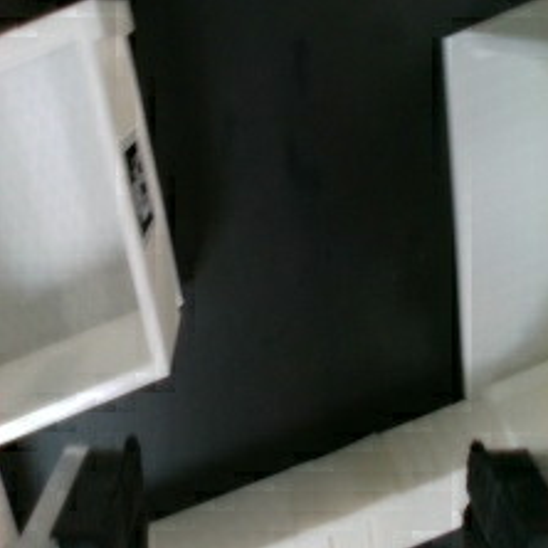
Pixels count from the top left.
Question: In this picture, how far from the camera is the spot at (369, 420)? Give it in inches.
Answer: 8.8

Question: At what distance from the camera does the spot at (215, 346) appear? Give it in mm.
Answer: 208

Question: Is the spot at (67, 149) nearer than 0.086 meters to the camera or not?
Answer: no

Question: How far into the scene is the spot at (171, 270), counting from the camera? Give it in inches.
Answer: 7.6

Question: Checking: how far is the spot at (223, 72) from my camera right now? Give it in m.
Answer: 0.182

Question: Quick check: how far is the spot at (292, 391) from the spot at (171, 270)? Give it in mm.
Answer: 75

